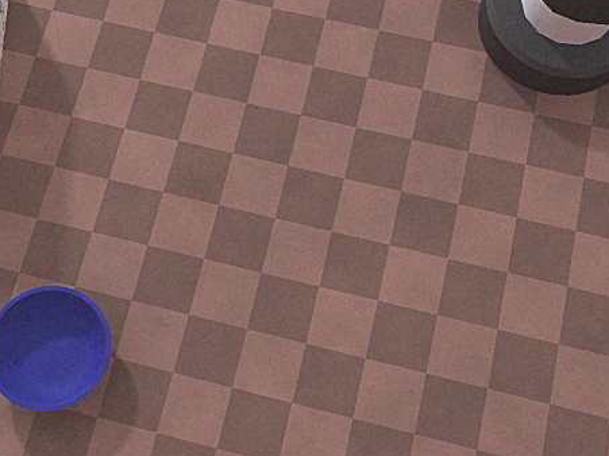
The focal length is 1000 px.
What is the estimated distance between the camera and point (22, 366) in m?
0.639

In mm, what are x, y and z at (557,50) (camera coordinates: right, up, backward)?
(170, 120, -693)

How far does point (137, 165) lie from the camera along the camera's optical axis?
2.265 ft

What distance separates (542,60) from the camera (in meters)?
0.691

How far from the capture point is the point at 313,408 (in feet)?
2.118

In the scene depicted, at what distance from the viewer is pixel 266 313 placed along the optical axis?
663mm

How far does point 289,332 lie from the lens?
66.0 cm

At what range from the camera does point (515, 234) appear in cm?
68.9

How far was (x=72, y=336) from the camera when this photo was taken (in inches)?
25.48

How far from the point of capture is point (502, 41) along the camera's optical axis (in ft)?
2.287
